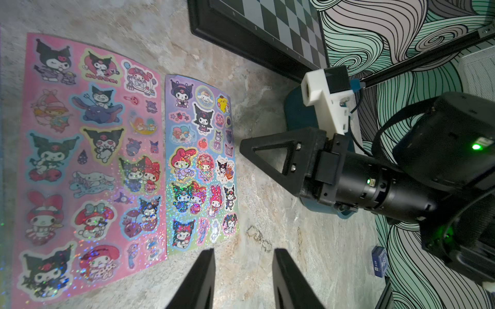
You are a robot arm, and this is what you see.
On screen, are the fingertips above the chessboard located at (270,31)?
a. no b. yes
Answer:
a
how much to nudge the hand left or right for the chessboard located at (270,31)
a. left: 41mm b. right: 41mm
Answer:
b
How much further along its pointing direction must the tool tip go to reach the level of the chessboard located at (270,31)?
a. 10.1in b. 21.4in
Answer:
a
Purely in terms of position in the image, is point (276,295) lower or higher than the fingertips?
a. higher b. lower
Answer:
b
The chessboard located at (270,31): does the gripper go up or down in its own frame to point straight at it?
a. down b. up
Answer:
b
